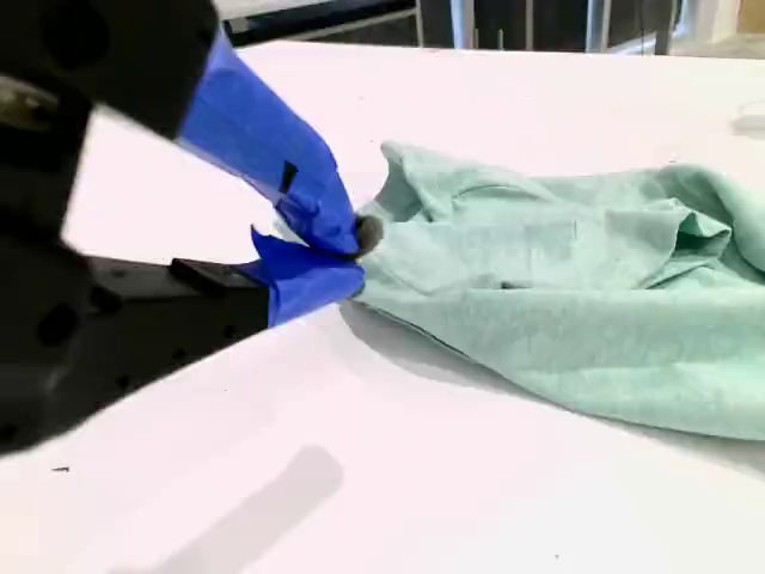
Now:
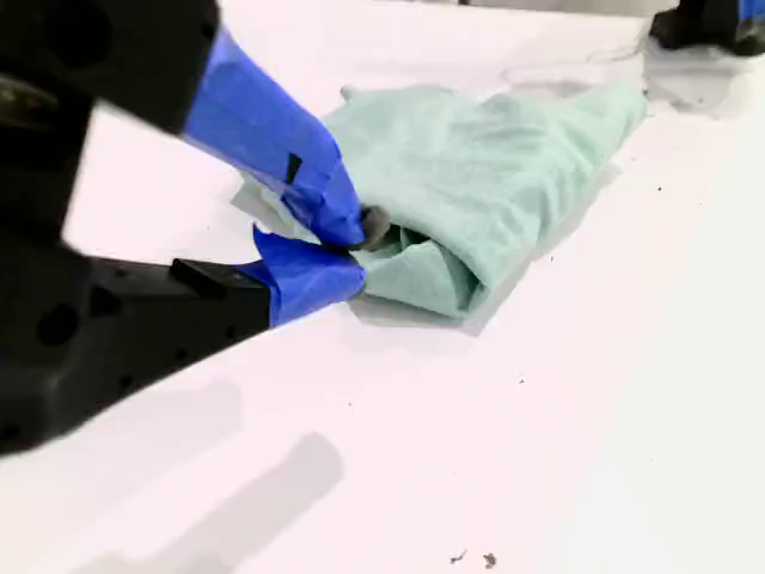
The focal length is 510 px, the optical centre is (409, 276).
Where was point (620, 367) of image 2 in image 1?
out of view
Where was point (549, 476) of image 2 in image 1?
out of view
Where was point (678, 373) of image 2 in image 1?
out of view
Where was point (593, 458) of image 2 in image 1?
out of view
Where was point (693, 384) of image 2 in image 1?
out of view
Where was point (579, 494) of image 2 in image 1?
out of view
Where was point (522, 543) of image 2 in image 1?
out of view
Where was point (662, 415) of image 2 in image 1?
out of view
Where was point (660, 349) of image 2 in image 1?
out of view
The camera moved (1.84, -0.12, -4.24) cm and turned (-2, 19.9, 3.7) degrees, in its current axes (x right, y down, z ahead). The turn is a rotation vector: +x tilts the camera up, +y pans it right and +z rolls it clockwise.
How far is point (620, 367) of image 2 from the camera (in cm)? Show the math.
Match in image 1: out of view, so can't triangulate
Depth by eye ≈ 18.5 cm
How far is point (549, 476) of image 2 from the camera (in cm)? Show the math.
Match in image 1: out of view, so can't triangulate
Depth by eye ≈ 14.7 cm
